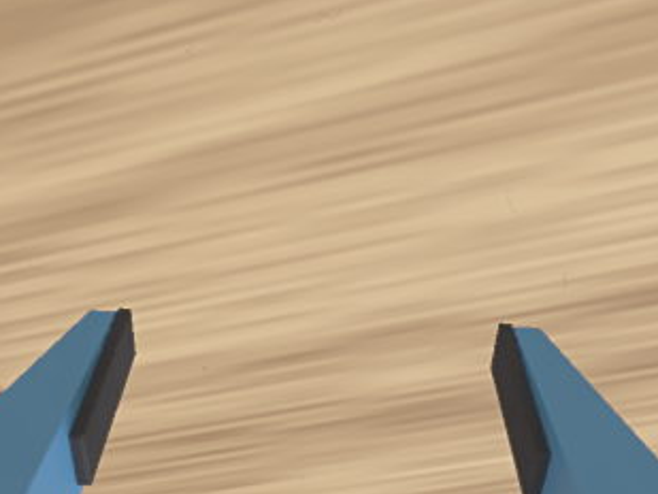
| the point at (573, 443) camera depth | 0.110 metres |
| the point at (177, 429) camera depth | 0.213 metres |
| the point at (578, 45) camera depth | 0.144 metres |
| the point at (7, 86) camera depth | 0.155 metres |
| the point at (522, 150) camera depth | 0.158 metres |
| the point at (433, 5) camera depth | 0.141 metres |
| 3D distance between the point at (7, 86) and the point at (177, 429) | 0.106 metres |
